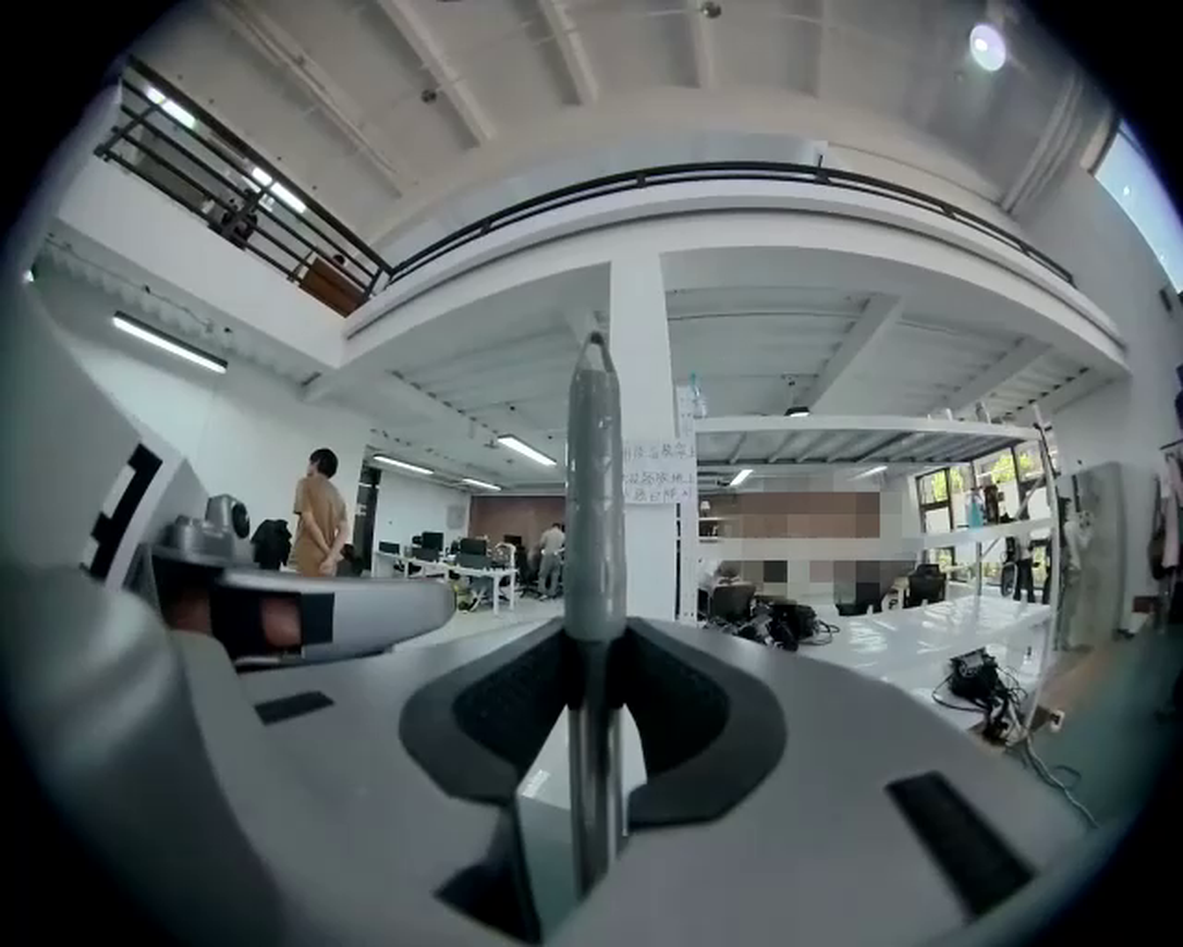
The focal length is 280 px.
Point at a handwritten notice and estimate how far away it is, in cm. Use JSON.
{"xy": [658, 468], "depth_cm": 80.2}
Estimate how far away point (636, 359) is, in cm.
90.4
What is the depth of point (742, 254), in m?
0.92
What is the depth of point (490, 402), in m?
2.91
